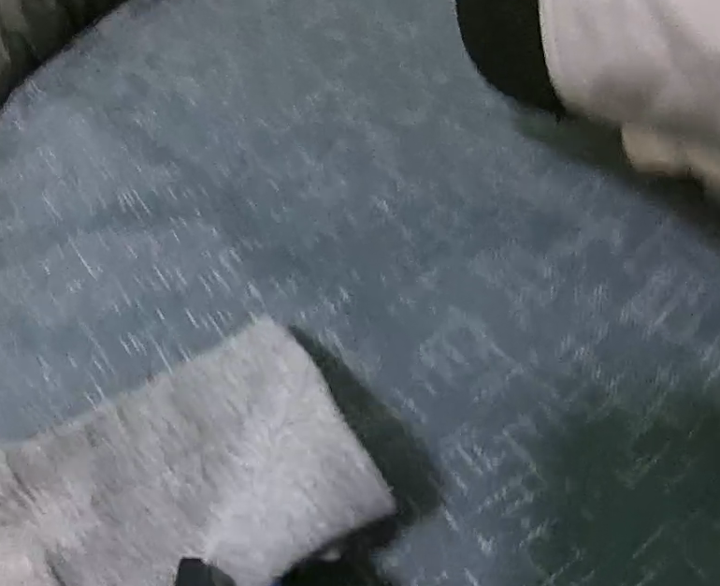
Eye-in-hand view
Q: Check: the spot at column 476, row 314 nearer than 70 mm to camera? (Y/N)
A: N.
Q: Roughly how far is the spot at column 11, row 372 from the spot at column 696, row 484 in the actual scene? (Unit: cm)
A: 24.9
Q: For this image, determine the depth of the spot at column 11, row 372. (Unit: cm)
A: 21.2
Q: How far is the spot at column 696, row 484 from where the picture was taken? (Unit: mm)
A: 110
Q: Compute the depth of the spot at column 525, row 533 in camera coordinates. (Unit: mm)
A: 116
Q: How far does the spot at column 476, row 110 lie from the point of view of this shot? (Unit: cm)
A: 21.2
